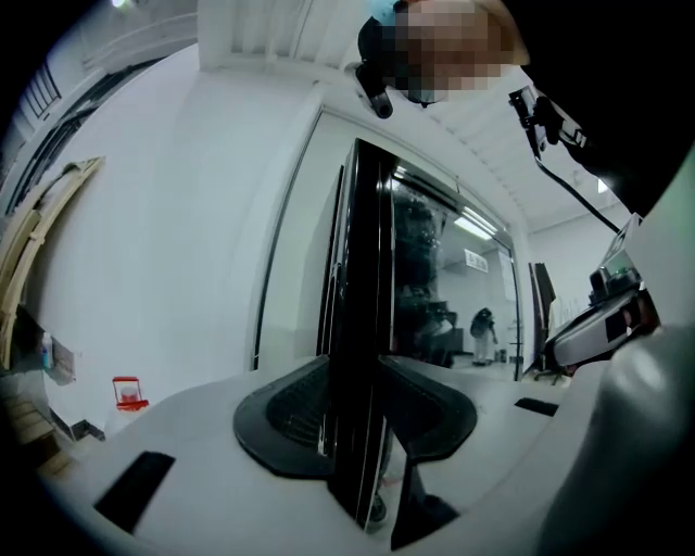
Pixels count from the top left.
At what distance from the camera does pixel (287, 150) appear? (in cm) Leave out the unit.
71
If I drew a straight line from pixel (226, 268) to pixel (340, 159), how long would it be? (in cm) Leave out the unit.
101
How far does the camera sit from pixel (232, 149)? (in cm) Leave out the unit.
61
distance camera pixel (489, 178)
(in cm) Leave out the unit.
143
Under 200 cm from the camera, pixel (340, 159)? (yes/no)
Yes.
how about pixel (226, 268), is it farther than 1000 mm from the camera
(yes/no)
No.
